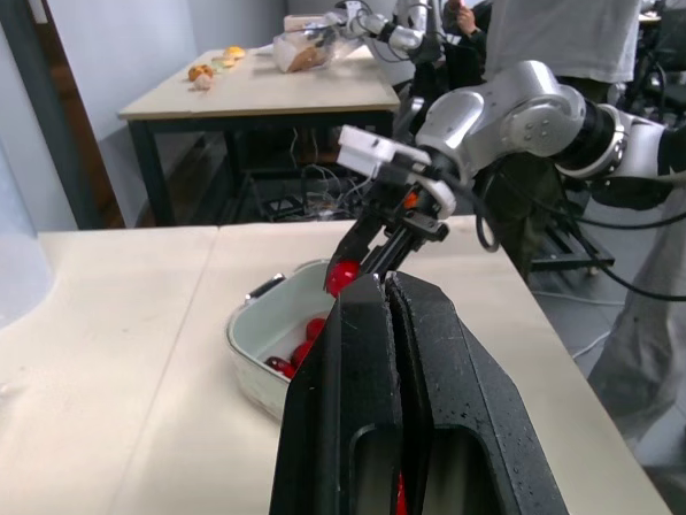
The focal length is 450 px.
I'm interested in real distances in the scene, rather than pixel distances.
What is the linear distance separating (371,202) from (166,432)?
0.253 m

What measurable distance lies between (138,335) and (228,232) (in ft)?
0.726

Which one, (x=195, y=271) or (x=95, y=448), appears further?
(x=195, y=271)

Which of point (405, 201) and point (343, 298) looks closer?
point (343, 298)

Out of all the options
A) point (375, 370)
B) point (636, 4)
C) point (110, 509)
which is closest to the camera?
point (375, 370)

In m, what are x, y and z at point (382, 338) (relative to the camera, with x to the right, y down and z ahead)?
(0.006, 0.012, 0.069)

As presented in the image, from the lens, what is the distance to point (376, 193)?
0.330m

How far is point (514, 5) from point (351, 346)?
3.597ft

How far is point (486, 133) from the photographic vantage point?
34.9 cm

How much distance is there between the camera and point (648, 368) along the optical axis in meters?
0.915

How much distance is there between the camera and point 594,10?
0.909m

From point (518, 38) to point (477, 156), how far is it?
0.760 metres

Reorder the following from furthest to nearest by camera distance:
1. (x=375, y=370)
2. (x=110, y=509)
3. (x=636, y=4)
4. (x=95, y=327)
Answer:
(x=636, y=4) → (x=95, y=327) → (x=110, y=509) → (x=375, y=370)

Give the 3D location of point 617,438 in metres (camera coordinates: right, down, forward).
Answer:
(0.220, 0.145, 0.361)

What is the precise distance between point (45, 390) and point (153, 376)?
0.097 metres

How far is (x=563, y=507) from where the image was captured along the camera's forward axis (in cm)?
5.4

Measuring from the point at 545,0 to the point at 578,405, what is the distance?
875mm

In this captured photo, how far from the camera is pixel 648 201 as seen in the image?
38.6 centimetres

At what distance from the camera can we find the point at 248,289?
0.537m

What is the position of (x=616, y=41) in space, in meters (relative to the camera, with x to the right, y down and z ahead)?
(0.557, -0.439, 0.912)

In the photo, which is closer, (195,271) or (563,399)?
(563,399)

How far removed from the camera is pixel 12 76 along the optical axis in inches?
37.31

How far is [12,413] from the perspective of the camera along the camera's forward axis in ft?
1.287
